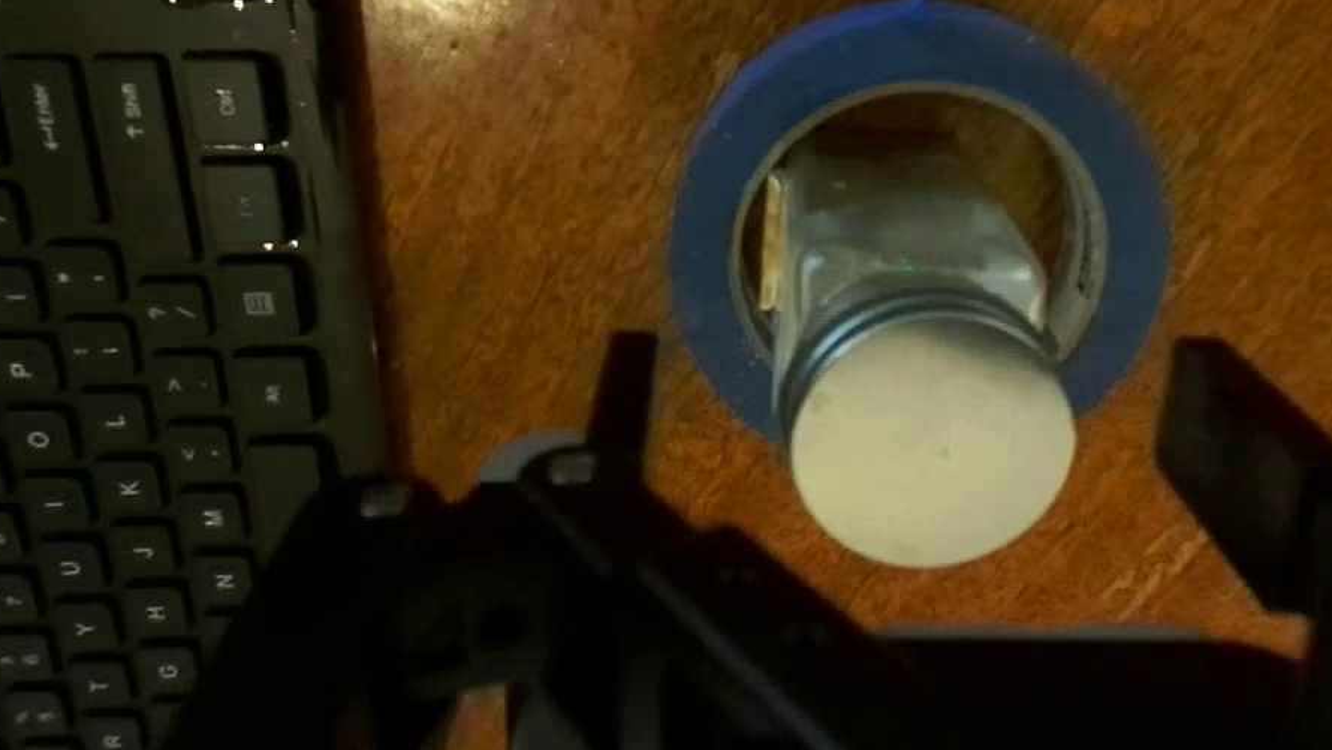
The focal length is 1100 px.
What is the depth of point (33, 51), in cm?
23.7
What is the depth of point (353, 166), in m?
0.261
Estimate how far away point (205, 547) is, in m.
0.285
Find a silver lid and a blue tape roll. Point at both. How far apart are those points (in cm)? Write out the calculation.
Silver lid: pixel (931, 422), depth ≈ 16.2 cm
Blue tape roll: pixel (912, 44), depth ≈ 22.4 cm
Gap in the image plane ≈ 6.9 cm
Depth gap = 22.4 - 16.2 = 6.2 cm
Total distance = √(gap in the image plane² + depth gap²) = √(6.9² + 6.2²) = 9.3 cm
